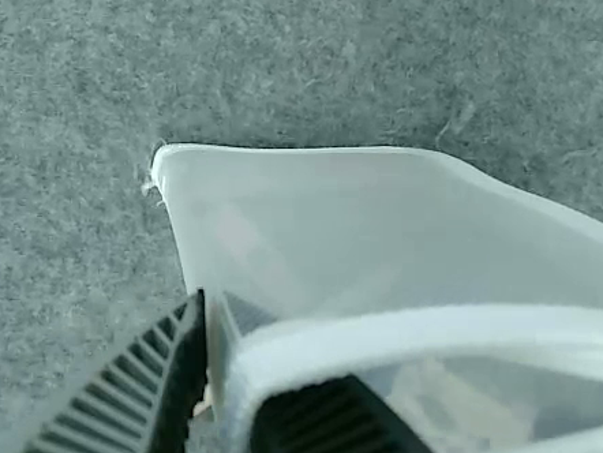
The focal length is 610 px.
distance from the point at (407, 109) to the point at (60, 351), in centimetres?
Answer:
19.5 centimetres
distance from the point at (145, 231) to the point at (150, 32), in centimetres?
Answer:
9.0 centimetres
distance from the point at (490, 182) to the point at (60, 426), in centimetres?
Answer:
25.5 centimetres
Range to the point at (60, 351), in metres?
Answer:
0.268 metres
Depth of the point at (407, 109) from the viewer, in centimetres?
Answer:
30.0 centimetres
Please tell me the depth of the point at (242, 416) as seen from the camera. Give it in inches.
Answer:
4.0 inches
